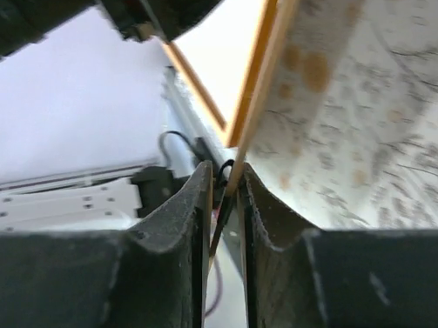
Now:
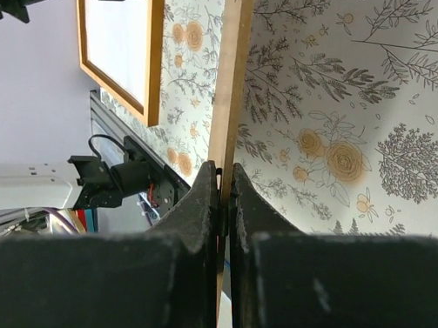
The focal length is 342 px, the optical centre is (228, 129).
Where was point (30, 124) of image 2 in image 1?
[100, 95]
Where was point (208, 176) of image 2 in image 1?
on the gripper
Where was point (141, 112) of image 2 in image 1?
[221, 127]
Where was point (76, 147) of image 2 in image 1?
[142, 121]
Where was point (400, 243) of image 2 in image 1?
on the gripper
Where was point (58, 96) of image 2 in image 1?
[132, 68]
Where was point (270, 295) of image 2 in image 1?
on the gripper
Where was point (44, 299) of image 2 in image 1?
on the gripper
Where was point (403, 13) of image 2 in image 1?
out of view
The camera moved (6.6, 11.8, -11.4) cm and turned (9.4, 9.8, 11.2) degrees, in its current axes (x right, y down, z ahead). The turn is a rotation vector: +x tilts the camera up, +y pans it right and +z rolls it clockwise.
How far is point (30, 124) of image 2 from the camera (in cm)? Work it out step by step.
Same point in image 1: (100, 95)
Lens distortion: small
With the camera's turn undone = (100, 95) rotated by (-9.4, -9.8, -11.2) degrees = (29, 184)
Shift in y = 184 - 124 = 60 px
Pixels from centre = 184 - 129 = 55 px
Depth = (focal length * move down - pixels from centre * move ahead) / shift = (342 * 11.8 - 55 * (-11.4)) / 60 = (4035.6 - (-627)) / 60 = 4662.6 / 60 = 77.7 cm
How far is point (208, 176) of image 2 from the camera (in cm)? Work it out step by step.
Same point in image 1: it moves with the camera, so can't triangulate
Depth ≈ 12.3 cm
